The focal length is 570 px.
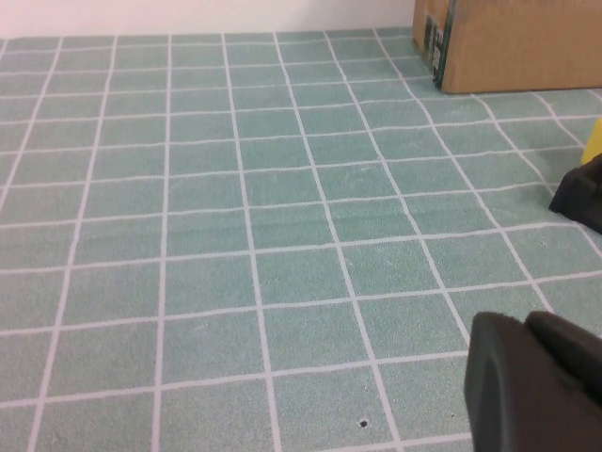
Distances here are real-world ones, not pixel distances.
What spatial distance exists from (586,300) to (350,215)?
0.138m

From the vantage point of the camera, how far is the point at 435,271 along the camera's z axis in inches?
12.55

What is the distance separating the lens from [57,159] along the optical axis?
1.292 feet

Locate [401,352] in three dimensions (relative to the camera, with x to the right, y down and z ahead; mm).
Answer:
(50, 55, 277)

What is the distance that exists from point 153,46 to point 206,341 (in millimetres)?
353

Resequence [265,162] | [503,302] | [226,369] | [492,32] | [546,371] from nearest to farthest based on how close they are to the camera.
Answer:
[546,371], [226,369], [503,302], [265,162], [492,32]

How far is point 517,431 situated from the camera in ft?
0.223

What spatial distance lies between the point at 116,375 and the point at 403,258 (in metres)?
0.165

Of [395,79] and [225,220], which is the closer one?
[225,220]

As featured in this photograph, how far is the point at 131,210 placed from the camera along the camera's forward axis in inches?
13.96

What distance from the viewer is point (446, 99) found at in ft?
1.532

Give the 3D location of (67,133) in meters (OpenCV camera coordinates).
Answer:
(-0.168, -0.077, 0.419)

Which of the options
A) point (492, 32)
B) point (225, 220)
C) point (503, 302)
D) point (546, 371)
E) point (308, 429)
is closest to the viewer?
point (546, 371)

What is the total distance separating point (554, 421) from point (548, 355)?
0.077 ft

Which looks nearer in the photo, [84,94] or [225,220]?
[225,220]

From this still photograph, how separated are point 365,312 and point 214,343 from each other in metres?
0.078

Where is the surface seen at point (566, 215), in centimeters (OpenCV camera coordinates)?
(16.5, -1.4, 35.3)

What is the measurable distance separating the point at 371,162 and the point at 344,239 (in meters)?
0.085

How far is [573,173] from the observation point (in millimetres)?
342

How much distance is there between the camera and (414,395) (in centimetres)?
26.0

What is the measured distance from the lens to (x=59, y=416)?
248 mm

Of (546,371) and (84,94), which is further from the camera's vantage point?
(84,94)

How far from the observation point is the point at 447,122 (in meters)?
0.439
